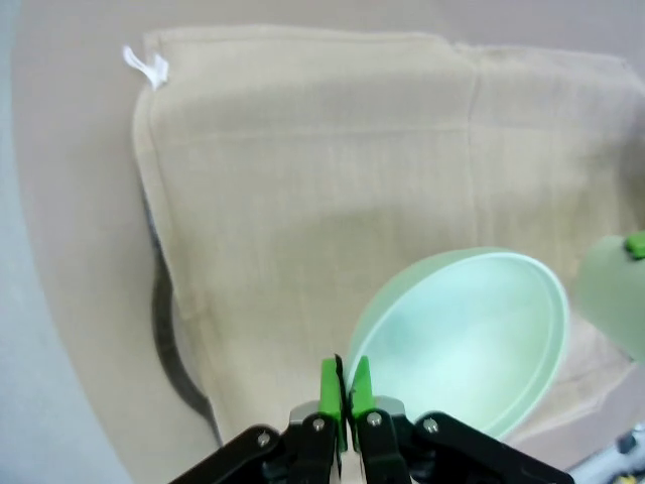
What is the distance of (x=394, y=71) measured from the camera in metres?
0.21

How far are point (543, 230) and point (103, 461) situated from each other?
0.41 meters

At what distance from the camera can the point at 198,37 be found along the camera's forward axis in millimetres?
182

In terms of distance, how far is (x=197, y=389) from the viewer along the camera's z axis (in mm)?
233

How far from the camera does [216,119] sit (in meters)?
0.19

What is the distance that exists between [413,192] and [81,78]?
8.70 inches

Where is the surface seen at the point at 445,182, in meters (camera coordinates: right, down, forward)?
(0.085, -0.044, 0.227)

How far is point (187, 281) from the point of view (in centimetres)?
21.4

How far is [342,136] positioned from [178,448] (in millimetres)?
253

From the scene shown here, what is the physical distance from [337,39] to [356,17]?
21mm

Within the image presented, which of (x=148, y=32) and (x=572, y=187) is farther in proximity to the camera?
(x=572, y=187)

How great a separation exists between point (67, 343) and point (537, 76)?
1.305 feet

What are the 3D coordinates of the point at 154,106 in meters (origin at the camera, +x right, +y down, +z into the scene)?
(-0.093, -0.082, 0.186)

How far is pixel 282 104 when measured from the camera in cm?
19.6

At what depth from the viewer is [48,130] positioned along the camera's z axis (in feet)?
0.57

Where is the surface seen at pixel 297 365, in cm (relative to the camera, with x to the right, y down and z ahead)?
(-1.3, 7.9, 24.0)

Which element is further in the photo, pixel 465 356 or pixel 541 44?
pixel 541 44

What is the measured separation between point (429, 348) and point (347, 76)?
0.519 ft

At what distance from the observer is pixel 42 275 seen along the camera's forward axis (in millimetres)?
191

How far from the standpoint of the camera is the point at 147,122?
7.36 inches
